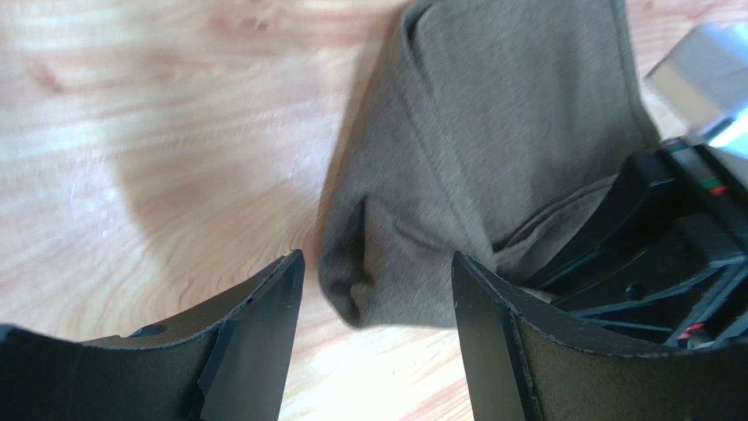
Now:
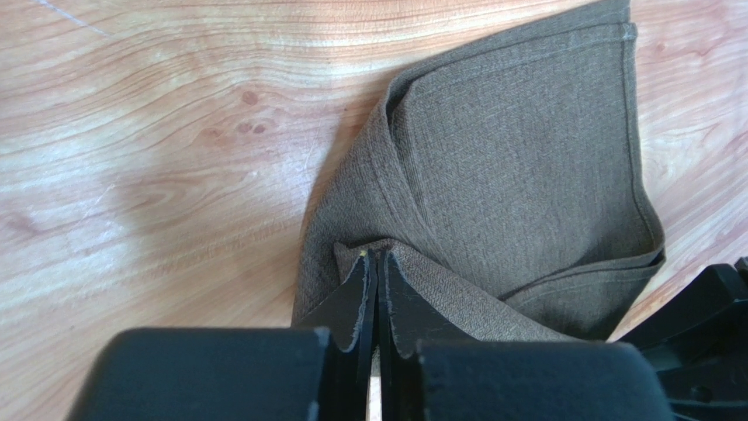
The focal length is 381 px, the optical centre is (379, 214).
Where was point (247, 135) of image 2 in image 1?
[251, 30]
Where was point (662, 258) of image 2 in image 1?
hidden
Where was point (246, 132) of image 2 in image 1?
[250, 27]
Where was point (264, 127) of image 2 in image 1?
[267, 25]
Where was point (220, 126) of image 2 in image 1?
[227, 17]
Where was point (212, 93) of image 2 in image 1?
out of view
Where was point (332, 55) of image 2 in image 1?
out of view
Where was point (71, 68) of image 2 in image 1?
out of view
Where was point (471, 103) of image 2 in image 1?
[461, 31]
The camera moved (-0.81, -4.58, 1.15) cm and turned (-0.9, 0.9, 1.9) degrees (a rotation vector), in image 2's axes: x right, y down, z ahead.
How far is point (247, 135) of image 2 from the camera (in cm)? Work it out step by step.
In image 1: (251, 30)
Lens distortion: small
Corrected for the turn = (251, 30) rotated by (0.9, -0.9, -1.9) degrees = (237, 26)
Disparity in y = 26 − 135 = -109 px
Pixels from centre = 26 − 214 = -188 px
Depth = (focal length × move down − pixels from centre × move ahead) ÷ disparity = (381 × (-4.58) − (-188) × 1.15) ÷ (-109) = (-1744.98 − (-216.2)) ÷ (-109) = -1528.78 ÷ (-109) = 14.0 cm
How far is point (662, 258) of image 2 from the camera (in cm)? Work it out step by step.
In image 1: hidden, so can't triangulate
Depth ≈ 27.7 cm
